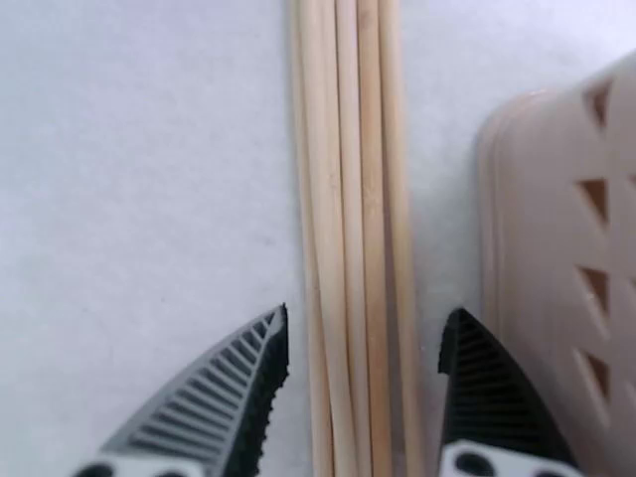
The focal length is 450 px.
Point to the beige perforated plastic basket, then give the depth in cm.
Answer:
(557, 247), 9.7 cm

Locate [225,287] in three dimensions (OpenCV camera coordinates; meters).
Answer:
(-0.028, 0.015, 0.134)

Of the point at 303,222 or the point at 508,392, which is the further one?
the point at 303,222

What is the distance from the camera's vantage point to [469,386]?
3.69 inches

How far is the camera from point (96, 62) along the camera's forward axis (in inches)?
5.21

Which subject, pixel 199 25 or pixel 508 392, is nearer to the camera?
pixel 508 392

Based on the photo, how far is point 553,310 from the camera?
3.96 inches

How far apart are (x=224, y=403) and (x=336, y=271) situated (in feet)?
0.170

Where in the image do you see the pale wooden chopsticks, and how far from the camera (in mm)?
[348,149], 129 mm

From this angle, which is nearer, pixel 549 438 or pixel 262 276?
pixel 549 438

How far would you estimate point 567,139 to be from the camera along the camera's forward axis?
0.297ft

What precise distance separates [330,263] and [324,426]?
4.9 cm

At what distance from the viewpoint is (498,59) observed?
128 millimetres

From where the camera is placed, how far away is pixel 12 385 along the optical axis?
13.9 centimetres

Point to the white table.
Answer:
(128, 149)

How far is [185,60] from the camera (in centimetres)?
13.1

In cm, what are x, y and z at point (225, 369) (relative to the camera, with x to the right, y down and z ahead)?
(-2.1, 2.9, 10.1)

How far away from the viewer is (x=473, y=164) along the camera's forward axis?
0.427 feet

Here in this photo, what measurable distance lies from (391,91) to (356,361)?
0.078 metres

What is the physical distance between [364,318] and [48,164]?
104 mm
